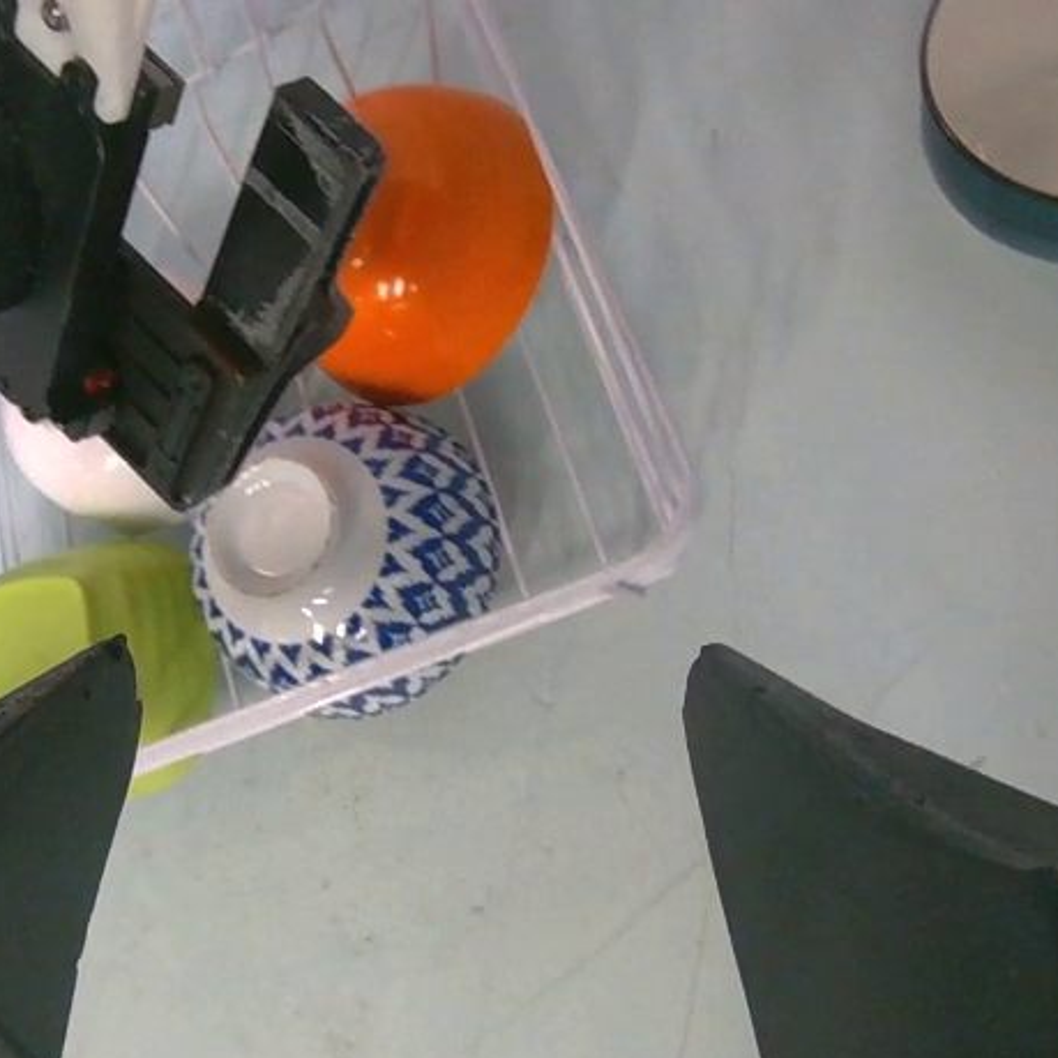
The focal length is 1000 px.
* **width (the blue-and-white patterned bowl near x=346, y=540):** 10.7 cm
* **line length the blue-and-white patterned bowl near x=346, y=540 to the orange bowl near x=441, y=275:** 9.1 cm
* **the blue-and-white patterned bowl near x=346, y=540 z distance from camera:** 31.4 cm
